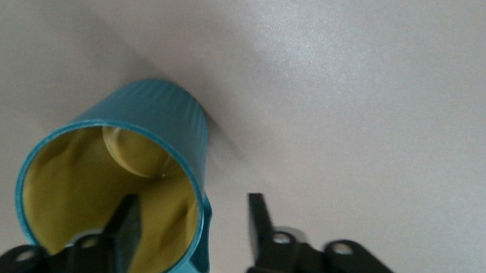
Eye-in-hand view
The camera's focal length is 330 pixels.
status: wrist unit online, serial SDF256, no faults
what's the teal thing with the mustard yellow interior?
a cup
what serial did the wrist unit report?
The wrist unit reported serial SDF256.
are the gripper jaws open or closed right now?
The jaws are open, with a clear gap between them.
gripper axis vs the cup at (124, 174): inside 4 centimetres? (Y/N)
N.
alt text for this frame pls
A wrist camera view of a blue-green cup with a yellow inside on a pale surface, with black gripper fingers at the bottom edge.
